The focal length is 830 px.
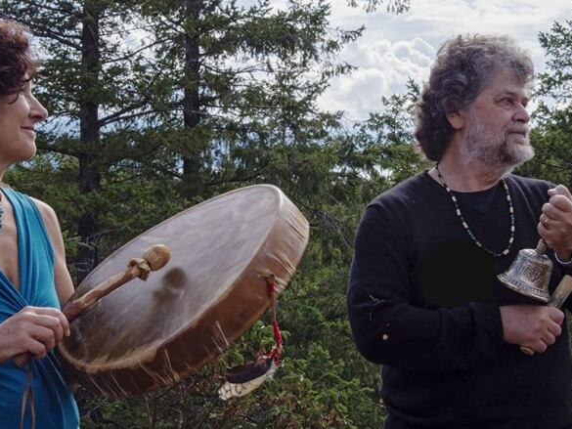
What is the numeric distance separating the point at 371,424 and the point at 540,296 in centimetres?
704

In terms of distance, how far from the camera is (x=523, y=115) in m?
2.58

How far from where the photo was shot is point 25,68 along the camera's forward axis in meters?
2.06

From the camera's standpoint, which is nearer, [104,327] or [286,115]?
[104,327]

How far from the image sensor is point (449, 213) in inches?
96.9

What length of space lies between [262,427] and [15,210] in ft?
13.8

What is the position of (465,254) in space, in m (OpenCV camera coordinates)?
(0.51, 0.11, 2.39)

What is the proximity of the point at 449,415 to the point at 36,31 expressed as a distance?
1039cm

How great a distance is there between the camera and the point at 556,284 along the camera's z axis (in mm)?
2420

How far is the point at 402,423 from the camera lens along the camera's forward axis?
2384 millimetres

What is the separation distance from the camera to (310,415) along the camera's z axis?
614cm

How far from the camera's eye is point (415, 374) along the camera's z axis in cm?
237

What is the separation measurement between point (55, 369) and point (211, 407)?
353 cm

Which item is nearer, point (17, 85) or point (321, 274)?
point (17, 85)

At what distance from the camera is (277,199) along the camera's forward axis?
2155 mm

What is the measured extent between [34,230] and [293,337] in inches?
351

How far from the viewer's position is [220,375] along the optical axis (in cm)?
556

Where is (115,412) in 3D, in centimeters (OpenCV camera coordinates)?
(-169, 197, 823)

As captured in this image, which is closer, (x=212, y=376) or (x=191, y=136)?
(x=212, y=376)

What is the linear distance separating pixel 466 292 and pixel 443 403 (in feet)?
1.03

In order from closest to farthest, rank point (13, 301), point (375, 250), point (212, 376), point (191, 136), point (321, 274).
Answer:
point (13, 301), point (375, 250), point (212, 376), point (191, 136), point (321, 274)

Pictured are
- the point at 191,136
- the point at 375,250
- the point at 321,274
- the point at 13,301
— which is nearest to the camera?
the point at 13,301

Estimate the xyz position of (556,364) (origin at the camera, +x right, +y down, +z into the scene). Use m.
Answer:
(0.75, 0.42, 2.34)
